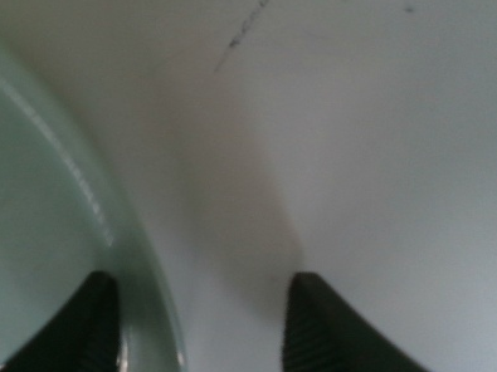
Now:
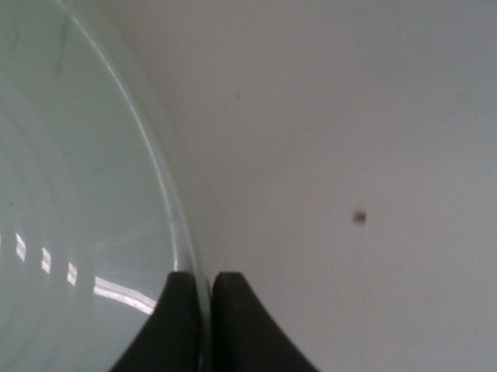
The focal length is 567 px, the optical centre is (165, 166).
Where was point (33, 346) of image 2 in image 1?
out of view
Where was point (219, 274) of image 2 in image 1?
on the gripper
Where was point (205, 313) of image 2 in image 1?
on the gripper
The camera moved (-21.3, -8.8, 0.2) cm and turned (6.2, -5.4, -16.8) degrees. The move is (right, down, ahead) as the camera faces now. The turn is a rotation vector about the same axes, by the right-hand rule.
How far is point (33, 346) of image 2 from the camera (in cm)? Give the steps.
In image 1: out of view, so can't triangulate
Estimated depth ≈ 16.7 cm
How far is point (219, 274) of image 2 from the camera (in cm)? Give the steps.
In image 1: it moves with the camera, so can't triangulate
Estimated depth ≈ 11.5 cm
